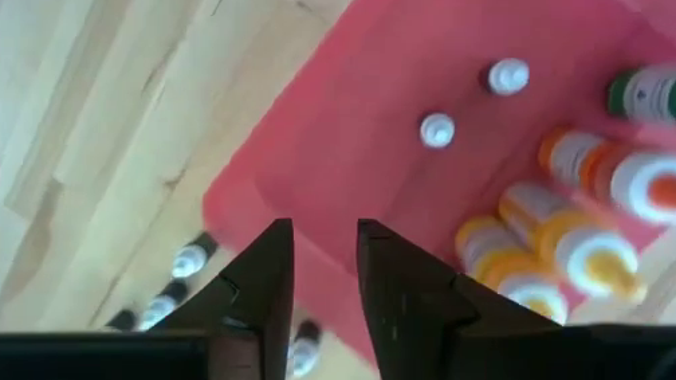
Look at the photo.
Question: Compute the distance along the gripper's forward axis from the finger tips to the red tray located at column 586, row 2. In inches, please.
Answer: ~6.8 in

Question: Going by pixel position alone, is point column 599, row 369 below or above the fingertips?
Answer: below

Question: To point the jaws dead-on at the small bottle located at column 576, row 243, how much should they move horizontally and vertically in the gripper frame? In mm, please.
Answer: right by 114 mm, down by 42 mm

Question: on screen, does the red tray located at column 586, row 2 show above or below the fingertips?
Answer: above

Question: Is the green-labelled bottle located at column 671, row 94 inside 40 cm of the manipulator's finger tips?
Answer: yes

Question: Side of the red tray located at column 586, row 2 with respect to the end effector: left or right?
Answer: right

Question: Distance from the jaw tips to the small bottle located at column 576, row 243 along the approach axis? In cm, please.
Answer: ~7.0 cm

